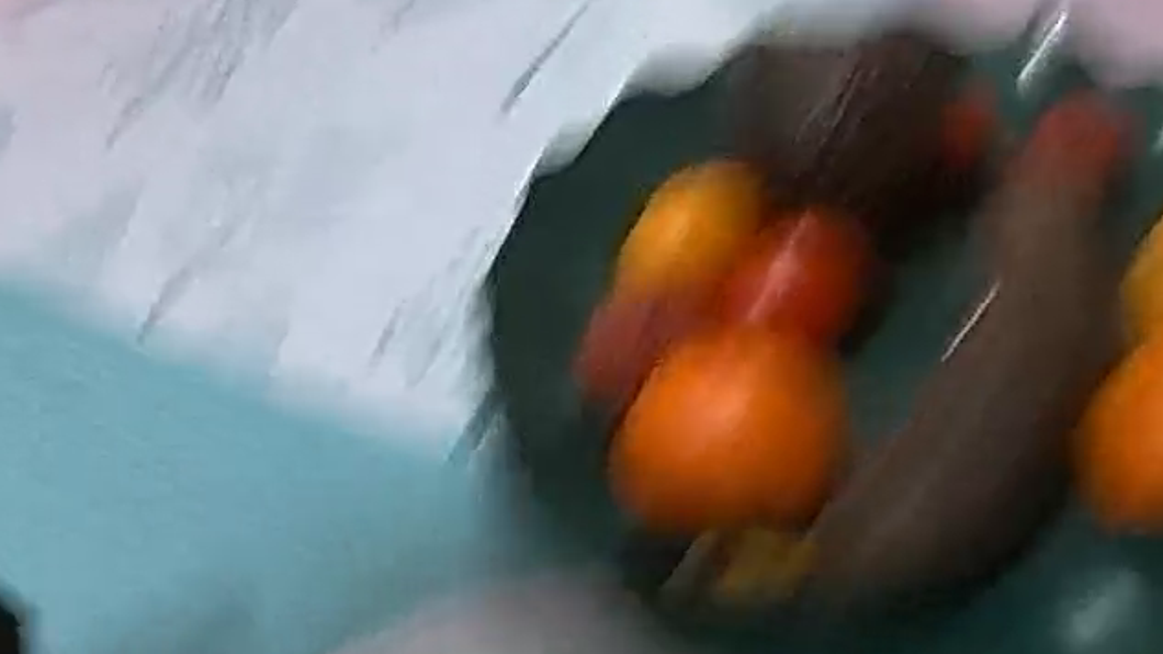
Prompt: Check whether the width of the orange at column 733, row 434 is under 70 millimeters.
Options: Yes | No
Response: Yes

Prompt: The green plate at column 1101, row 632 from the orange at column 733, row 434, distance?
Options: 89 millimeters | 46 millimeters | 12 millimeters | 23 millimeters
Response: 89 millimeters

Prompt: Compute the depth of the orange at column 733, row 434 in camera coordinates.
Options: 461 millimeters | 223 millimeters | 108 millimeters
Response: 223 millimeters

